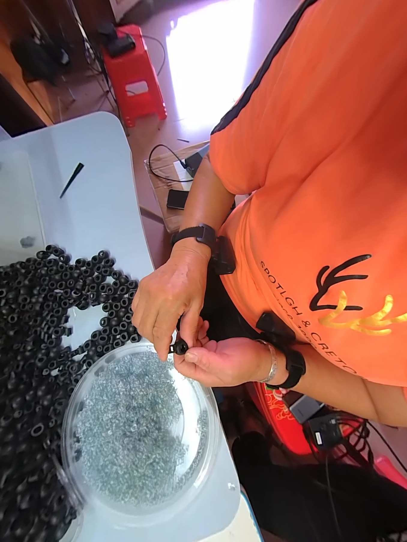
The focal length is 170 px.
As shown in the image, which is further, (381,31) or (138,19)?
(138,19)

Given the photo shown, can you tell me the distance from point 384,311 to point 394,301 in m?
0.012

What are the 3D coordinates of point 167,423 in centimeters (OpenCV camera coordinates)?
(-5.7, 24.4, 27.5)

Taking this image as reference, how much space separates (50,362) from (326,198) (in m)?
0.455

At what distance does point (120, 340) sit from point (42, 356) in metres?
0.129

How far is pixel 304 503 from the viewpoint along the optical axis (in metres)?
0.477

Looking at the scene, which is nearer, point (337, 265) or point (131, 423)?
point (337, 265)

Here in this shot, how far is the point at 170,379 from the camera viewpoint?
28.6 cm

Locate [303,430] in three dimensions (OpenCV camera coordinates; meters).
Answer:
(0.287, 0.461, 0.498)

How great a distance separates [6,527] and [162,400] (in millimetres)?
209

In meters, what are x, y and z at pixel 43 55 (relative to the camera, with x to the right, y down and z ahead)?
(-0.832, -1.118, 0.896)

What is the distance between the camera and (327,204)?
0.517 feet

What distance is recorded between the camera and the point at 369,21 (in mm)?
102

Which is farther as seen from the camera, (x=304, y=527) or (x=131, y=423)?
(x=304, y=527)

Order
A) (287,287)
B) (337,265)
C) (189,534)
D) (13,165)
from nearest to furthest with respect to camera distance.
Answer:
(337,265) → (287,287) → (189,534) → (13,165)

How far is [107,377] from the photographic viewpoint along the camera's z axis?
0.921 ft

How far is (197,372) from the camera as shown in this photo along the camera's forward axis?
213 mm

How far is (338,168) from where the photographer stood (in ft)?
0.466

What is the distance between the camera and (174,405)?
27.8cm

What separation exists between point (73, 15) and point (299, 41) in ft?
7.100

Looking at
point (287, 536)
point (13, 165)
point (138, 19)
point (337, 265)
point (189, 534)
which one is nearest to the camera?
point (337, 265)

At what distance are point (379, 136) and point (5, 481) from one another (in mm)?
541

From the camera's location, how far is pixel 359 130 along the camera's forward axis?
0.125 meters
